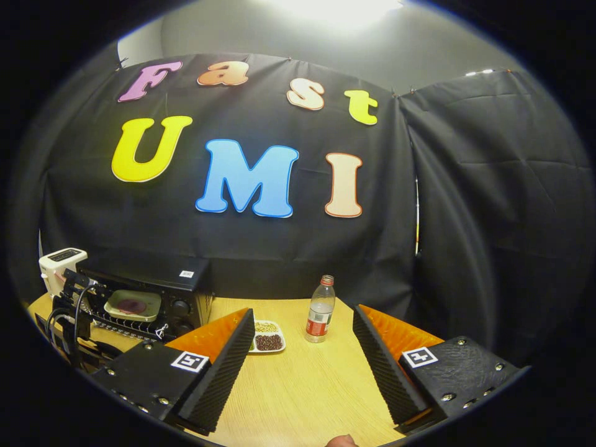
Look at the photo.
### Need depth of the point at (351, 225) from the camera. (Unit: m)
0.766 metres.

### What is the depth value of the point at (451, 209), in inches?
26.8 inches.

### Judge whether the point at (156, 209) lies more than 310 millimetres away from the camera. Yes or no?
Yes.

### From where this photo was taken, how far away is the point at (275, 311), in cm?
58.3 centimetres.

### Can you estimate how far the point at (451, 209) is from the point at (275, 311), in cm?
85.0 centimetres.

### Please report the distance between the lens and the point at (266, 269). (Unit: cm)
66.5 centimetres.

